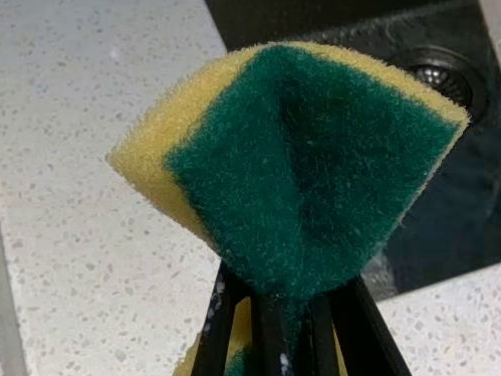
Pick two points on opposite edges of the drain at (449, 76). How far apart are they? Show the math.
True size: about 9.5 cm
Opposite edges: (411, 49), (485, 101)
Apparent size = sqrt((485 - 411)^2 + (101 - 49)^2) = 90 px
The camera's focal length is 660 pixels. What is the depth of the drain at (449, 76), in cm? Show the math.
Distance = focal length * true size / apparent size = 660 * 9.5 / 90 = 69.7 cm
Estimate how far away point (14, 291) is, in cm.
33.2
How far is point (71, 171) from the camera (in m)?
0.367
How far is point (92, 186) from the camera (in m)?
0.362
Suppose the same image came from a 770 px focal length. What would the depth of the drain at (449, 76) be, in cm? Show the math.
Distance = focal length * true size / apparent size = 770 * 9.5 / 90 = 81.3 cm
